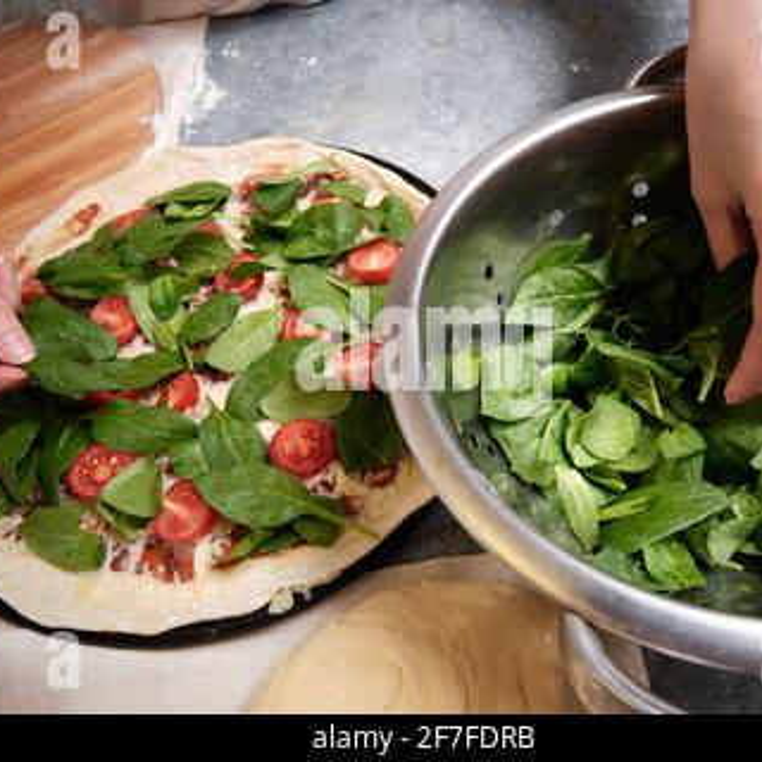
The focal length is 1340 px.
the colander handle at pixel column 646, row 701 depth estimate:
575 mm
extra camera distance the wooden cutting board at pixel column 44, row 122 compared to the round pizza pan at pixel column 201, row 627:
207 mm
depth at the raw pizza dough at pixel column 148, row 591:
739 mm
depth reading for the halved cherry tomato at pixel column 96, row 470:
768 mm
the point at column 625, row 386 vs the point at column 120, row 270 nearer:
the point at column 625, row 386
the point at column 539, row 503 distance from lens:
651 mm
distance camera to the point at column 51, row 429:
778 mm
